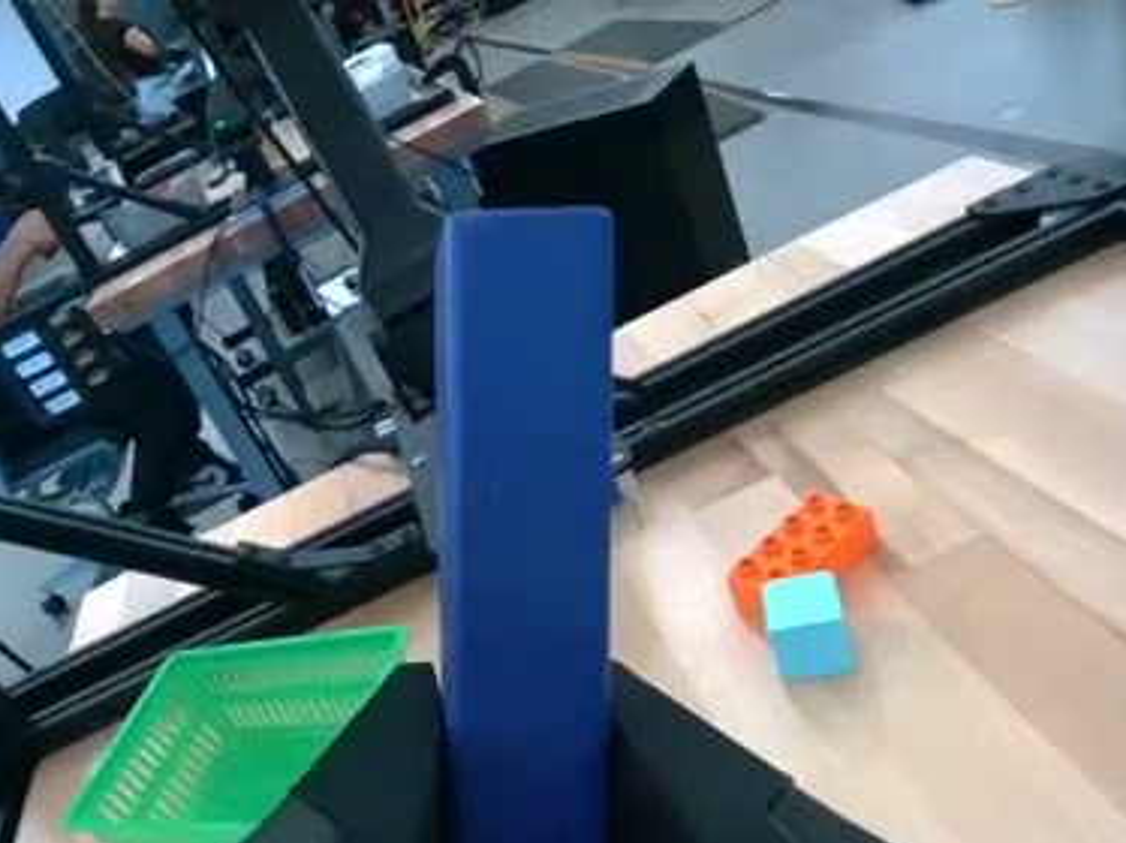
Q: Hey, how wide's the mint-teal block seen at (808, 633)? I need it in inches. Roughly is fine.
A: roughly 1 in
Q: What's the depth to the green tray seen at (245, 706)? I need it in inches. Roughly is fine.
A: roughly 20 in
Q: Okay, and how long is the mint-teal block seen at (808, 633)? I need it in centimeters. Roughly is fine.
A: roughly 4 cm
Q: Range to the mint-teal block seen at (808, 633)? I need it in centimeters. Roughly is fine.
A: roughly 38 cm
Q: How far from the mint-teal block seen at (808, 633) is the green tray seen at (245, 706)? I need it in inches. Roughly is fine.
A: roughly 11 in
